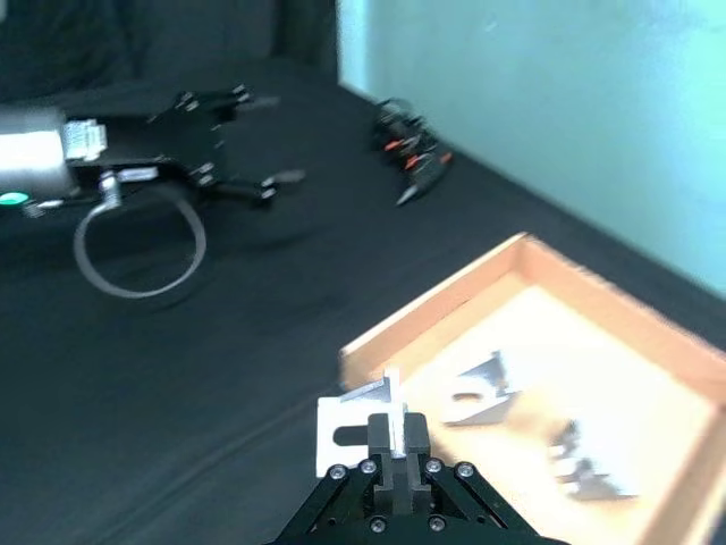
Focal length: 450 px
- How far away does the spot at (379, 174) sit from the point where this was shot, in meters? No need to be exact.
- Somewhere near 0.52 meters.
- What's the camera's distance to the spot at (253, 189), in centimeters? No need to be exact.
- Roughly 31 centimeters from the viewpoint.
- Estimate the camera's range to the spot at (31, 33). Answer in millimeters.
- I'd say 621 millimeters.
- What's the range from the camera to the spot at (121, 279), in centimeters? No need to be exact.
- The depth is 37 centimeters.
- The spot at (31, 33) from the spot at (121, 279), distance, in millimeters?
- About 501 millimeters apart.
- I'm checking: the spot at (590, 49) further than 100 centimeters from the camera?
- no
